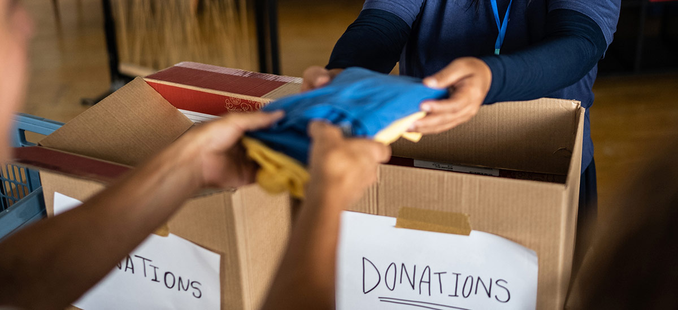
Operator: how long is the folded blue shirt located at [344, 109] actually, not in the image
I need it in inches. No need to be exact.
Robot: 11 in
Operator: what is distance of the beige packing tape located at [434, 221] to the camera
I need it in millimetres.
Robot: 1247 mm
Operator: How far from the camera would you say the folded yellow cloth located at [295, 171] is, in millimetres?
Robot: 1136 mm
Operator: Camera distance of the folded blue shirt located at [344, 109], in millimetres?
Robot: 1161 mm
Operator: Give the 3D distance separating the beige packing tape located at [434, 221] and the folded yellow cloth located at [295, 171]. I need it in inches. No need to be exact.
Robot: 9 in
